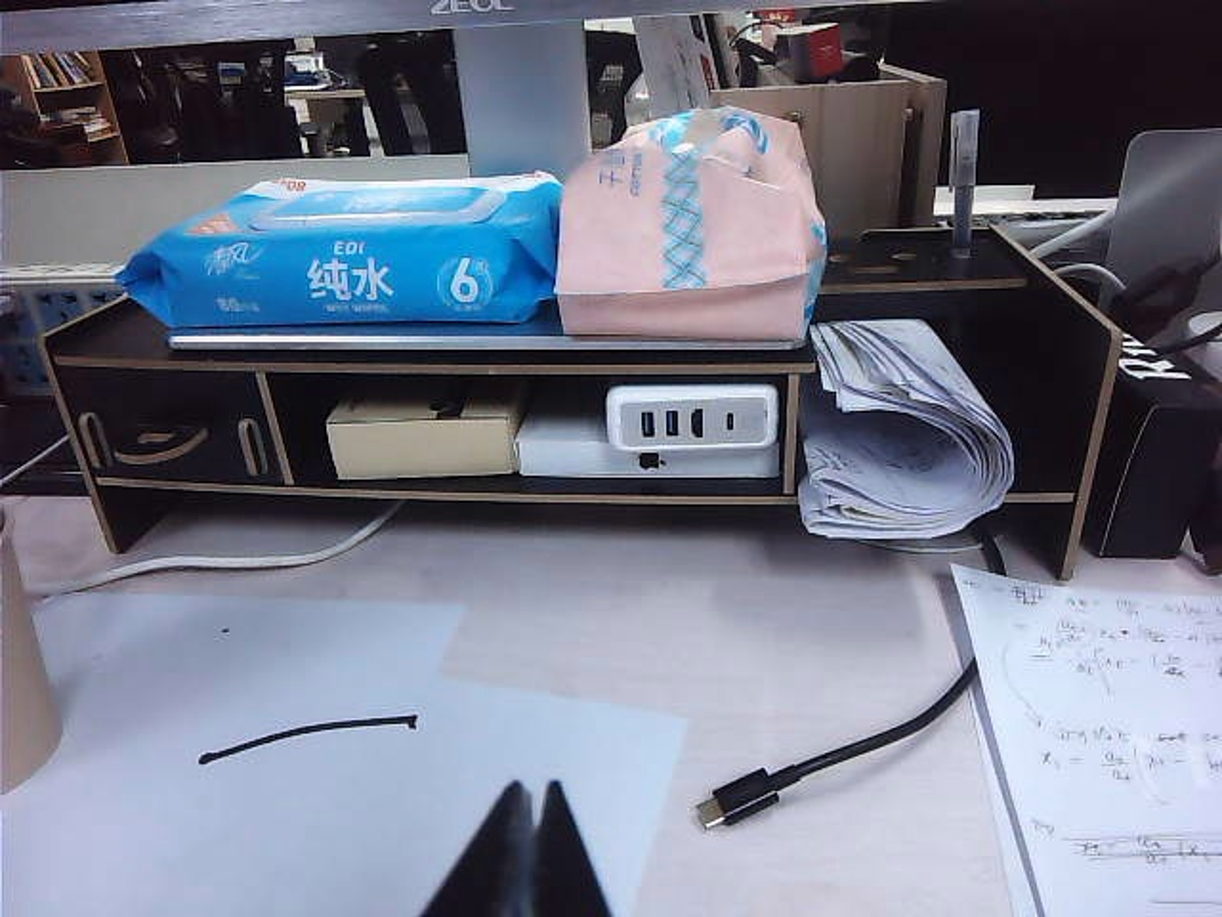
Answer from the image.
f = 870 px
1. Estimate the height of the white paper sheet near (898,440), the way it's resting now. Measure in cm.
10.9
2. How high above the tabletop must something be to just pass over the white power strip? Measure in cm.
9.1
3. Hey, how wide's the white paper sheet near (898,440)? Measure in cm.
8.4
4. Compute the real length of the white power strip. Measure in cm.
7.7
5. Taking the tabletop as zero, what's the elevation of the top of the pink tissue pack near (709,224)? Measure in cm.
19.2
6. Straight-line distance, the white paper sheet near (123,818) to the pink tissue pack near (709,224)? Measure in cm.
31.2
